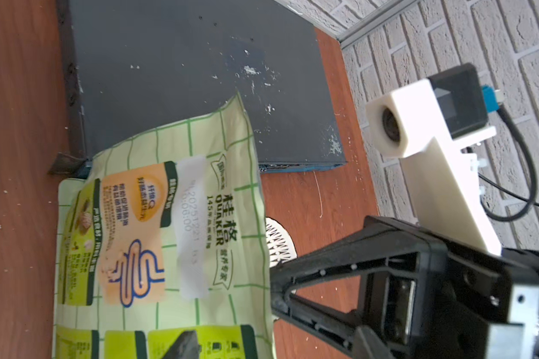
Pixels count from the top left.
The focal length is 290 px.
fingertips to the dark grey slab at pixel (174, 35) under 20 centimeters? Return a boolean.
false
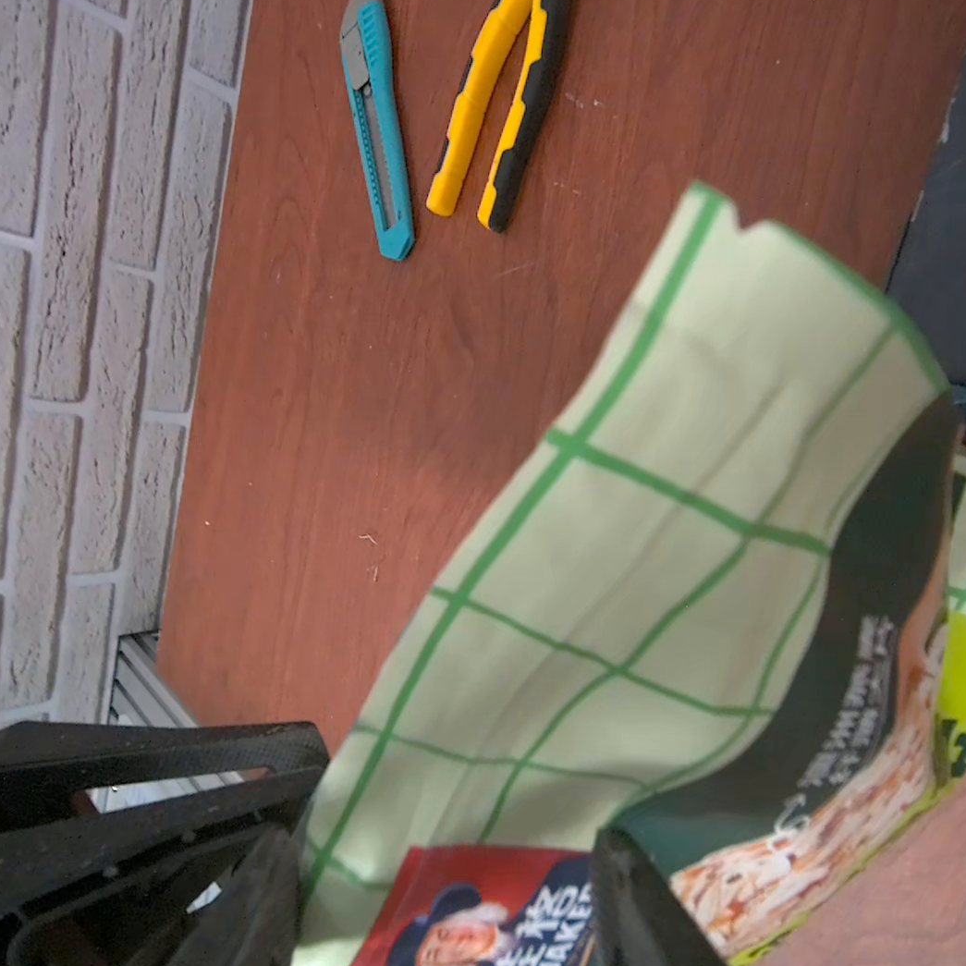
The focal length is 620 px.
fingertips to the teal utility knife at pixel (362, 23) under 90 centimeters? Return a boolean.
true
